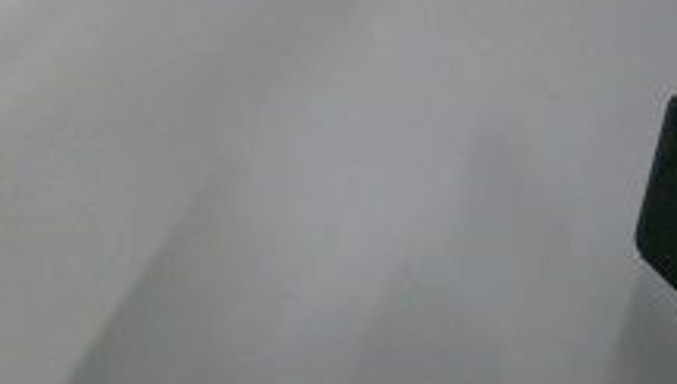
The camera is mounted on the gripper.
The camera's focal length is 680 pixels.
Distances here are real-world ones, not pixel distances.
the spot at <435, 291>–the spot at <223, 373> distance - 4.1 cm.
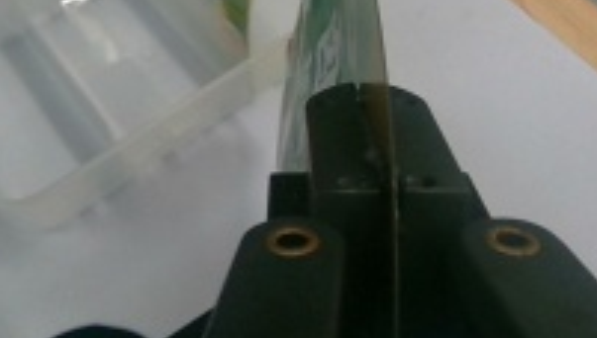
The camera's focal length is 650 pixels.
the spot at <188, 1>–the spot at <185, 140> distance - 7.9 cm.
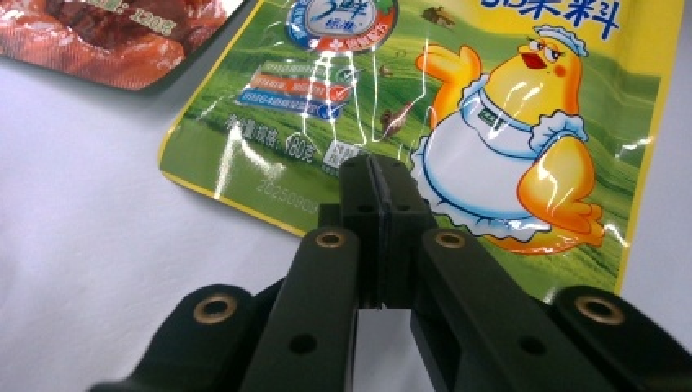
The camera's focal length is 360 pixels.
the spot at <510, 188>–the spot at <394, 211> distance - 4.9 cm.
